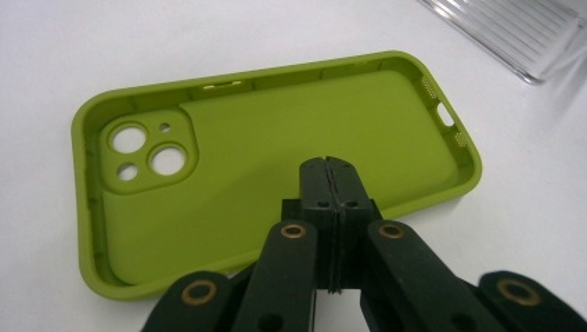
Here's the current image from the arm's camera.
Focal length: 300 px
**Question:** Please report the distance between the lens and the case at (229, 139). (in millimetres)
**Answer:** It's 125 millimetres away.

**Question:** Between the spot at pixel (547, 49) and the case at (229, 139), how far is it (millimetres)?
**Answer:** Approximately 210 millimetres.

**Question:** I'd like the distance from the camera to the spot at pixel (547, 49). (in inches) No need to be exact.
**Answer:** Close to 8 inches.

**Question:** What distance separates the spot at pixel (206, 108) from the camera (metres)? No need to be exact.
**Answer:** 0.13 metres, roughly.

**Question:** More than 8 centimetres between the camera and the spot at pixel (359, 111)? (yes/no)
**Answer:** Yes.

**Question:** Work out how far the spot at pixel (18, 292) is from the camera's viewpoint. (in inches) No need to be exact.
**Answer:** The spot at pixel (18, 292) sits about 4 inches away.

